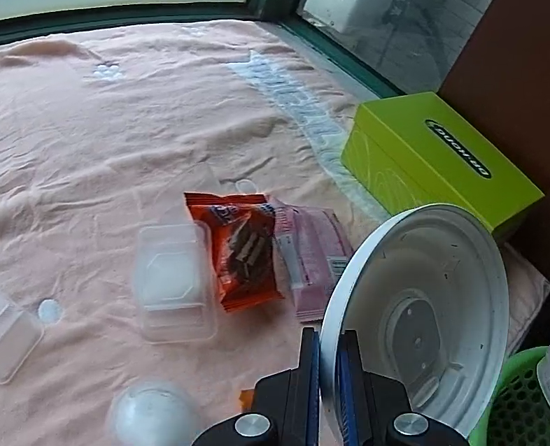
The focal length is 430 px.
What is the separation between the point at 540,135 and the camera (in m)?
0.449

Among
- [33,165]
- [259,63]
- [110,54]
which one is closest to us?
[33,165]

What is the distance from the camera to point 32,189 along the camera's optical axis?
35.5 centimetres

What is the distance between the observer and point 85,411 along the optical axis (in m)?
0.244

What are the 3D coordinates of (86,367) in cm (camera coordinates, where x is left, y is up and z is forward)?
(13.2, -9.7, 26.5)

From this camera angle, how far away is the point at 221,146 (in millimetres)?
474

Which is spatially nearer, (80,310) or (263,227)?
(80,310)

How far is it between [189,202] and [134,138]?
0.167m

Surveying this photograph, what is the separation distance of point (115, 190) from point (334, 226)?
212 millimetres

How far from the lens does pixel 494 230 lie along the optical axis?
14.82 inches

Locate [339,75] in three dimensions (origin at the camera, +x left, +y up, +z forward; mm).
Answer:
(-111, 266, 739)

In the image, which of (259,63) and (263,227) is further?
(259,63)

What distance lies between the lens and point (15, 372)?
24.4 cm

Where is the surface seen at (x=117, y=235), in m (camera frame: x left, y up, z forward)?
(0.135, -0.010, 0.352)

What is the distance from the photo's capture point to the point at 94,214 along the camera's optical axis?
0.360 meters

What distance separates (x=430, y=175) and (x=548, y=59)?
0.727 feet

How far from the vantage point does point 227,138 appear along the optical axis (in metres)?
0.487

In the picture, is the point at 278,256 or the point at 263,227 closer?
the point at 263,227

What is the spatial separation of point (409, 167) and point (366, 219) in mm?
74

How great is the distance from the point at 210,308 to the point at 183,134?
242 mm

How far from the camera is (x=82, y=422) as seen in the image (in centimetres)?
23.8

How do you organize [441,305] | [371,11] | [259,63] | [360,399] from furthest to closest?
[371,11], [259,63], [441,305], [360,399]

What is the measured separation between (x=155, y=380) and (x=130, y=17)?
61.7 centimetres
